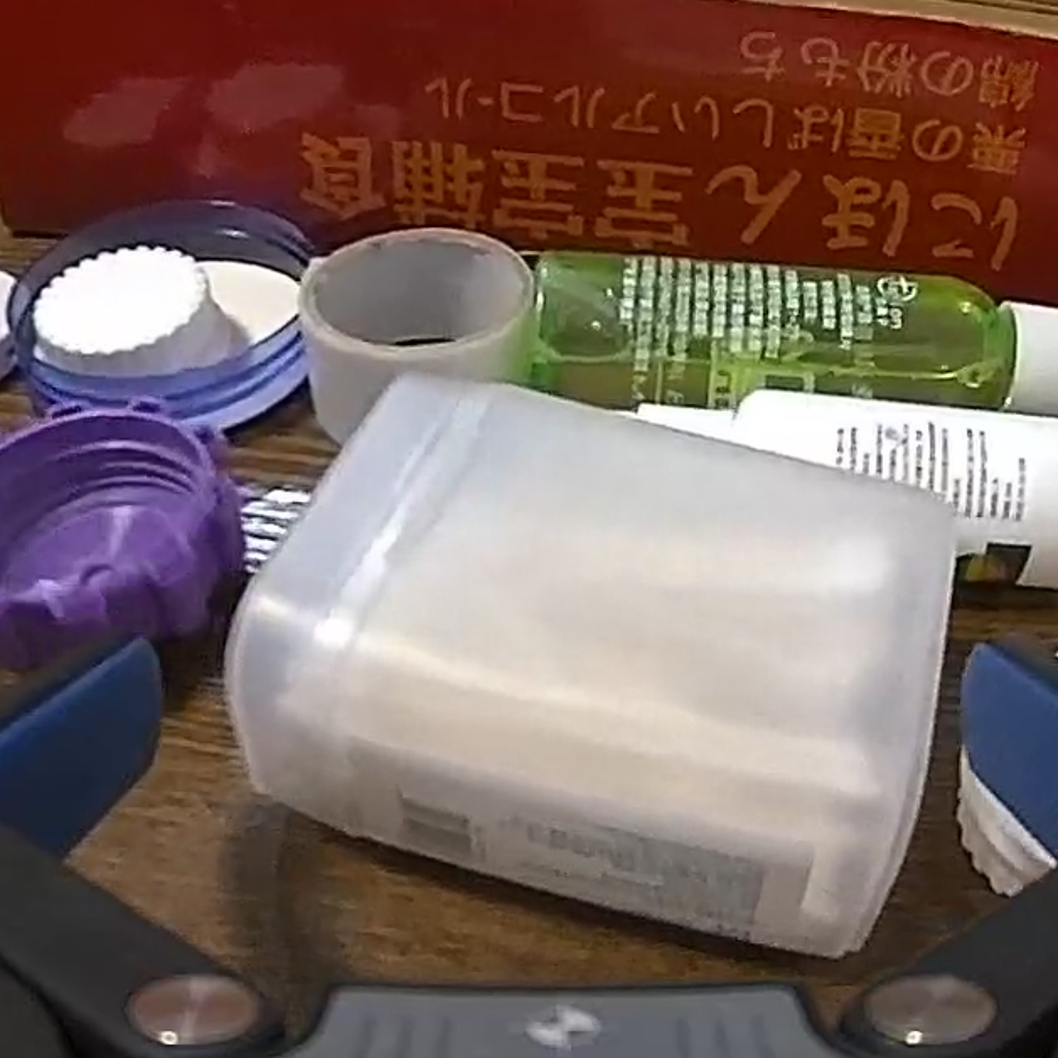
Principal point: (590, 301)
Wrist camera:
Query: Identify the green spray bottle and give its position relative to the camera as x, y, z in millimeters, using the axes x right, y up, z backward.
Result: (37, 1, -214)
